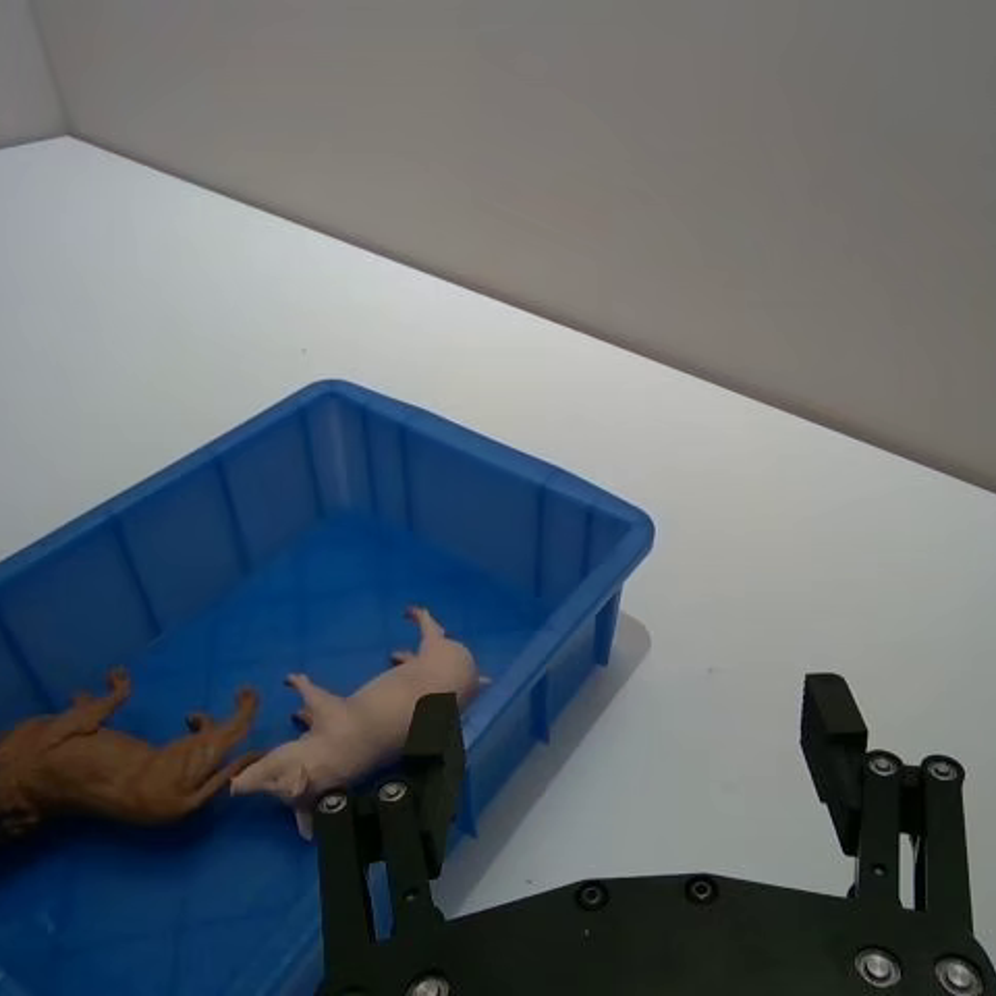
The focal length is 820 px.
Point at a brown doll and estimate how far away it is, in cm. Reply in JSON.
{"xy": [104, 766], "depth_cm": 26.6}
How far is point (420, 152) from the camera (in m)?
0.590
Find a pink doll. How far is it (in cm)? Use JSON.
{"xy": [386, 708], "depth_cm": 30.0}
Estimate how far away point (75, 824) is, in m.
0.281
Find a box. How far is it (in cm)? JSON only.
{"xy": [550, 499], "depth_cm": 34.2}
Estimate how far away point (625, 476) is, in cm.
46.7
